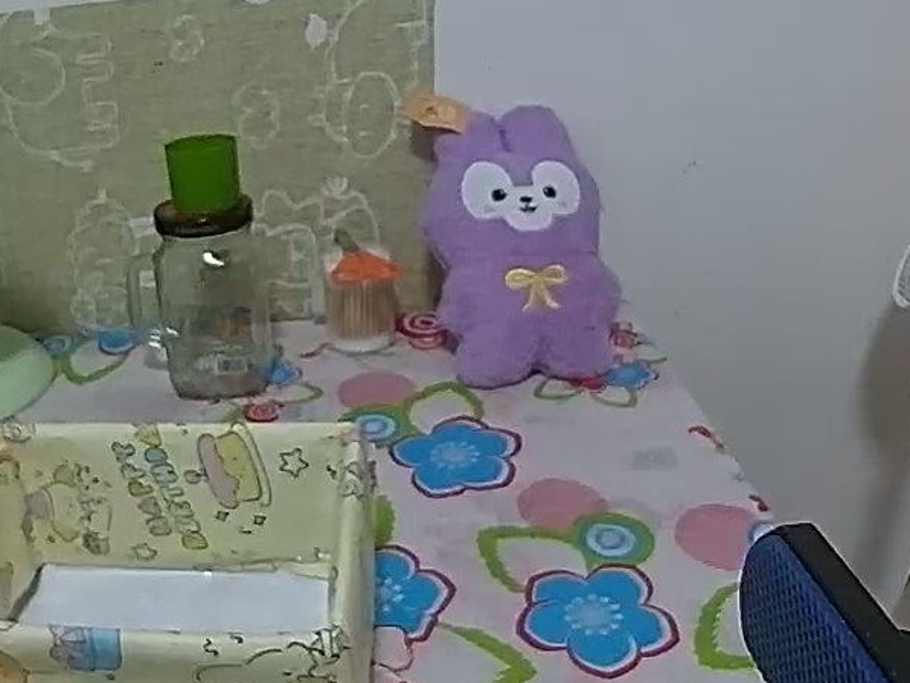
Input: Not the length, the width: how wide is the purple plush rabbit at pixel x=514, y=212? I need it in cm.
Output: around 12.0 cm
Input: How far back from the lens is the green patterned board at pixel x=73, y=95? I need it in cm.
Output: around 75.2 cm
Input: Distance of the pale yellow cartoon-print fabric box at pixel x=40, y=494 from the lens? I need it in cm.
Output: around 46.6 cm
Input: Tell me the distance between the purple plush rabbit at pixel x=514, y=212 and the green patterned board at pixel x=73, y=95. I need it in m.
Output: around 0.372 m
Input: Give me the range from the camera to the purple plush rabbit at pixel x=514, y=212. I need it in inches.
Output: around 27.1 in
